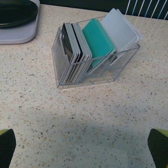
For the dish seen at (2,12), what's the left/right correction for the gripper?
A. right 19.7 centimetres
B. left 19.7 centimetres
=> B. left 19.7 centimetres
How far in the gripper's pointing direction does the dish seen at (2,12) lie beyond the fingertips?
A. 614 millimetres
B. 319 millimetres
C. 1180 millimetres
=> B. 319 millimetres
